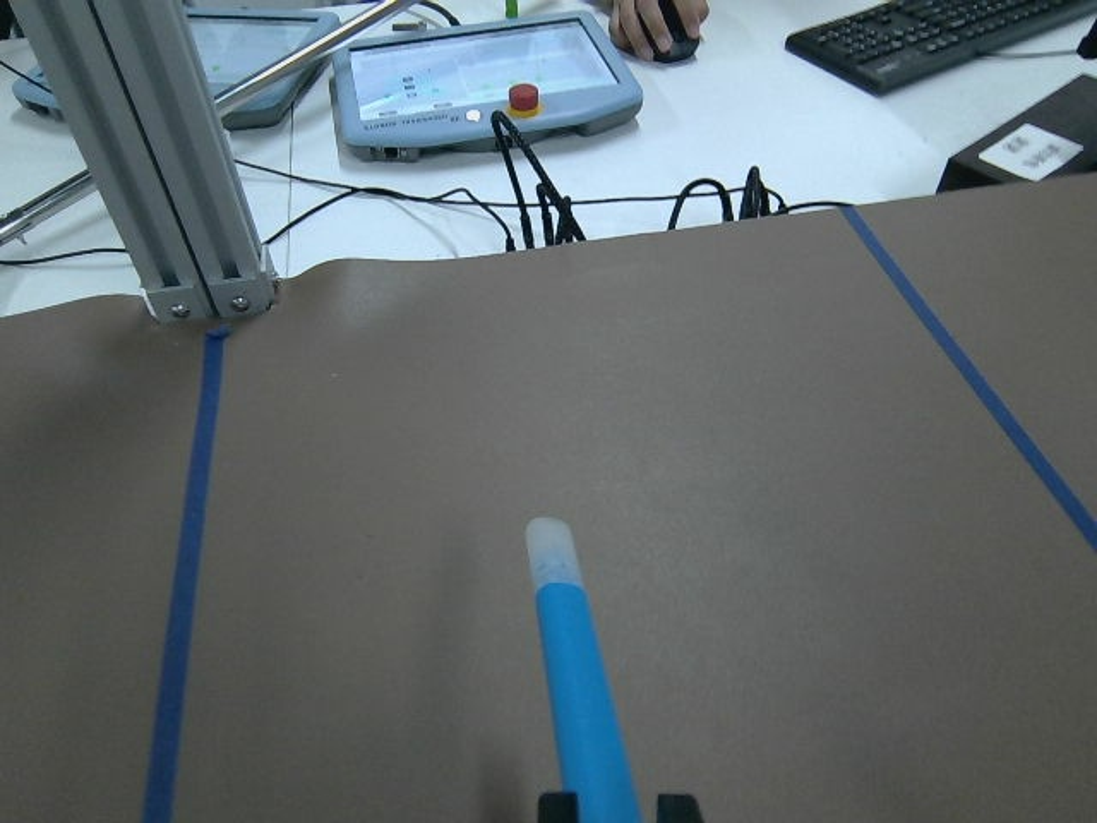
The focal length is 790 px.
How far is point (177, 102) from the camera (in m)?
0.370
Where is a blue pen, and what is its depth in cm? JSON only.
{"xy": [595, 772], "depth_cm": 17.7}
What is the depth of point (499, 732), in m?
0.299
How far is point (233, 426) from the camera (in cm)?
40.6
